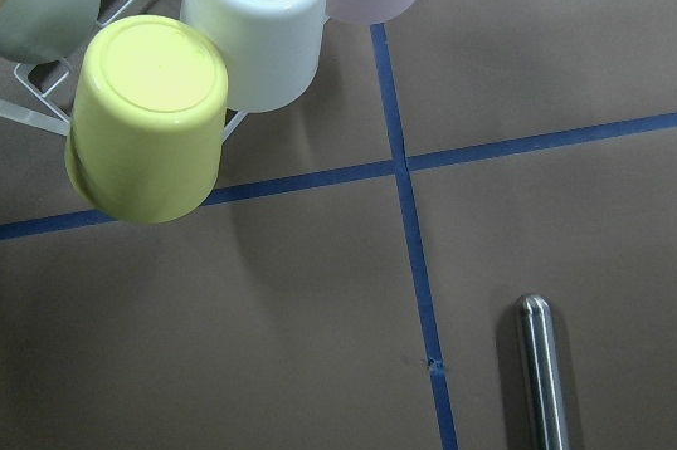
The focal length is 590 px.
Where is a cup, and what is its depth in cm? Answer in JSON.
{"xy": [149, 113], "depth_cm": 23.1}
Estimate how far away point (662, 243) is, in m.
0.391
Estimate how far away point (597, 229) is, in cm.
39.0
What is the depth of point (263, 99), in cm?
29.1
